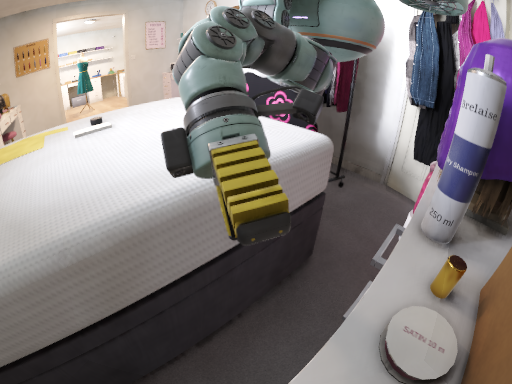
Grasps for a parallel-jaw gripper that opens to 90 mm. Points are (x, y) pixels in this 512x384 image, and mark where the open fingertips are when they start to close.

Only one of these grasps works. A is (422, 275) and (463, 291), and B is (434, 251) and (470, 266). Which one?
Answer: A

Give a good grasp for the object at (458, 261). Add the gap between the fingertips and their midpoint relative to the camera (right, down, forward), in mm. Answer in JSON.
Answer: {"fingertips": [[428, 271], [459, 295]], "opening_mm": 46, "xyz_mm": [195, 95, 195]}

